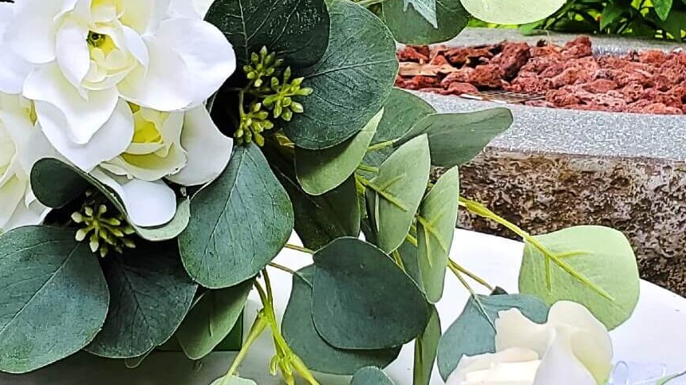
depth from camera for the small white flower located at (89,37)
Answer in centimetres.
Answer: approximately 59.4 cm
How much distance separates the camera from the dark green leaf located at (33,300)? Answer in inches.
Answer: approximately 23.7 in
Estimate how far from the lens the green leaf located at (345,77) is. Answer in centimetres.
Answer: approximately 63.8 cm
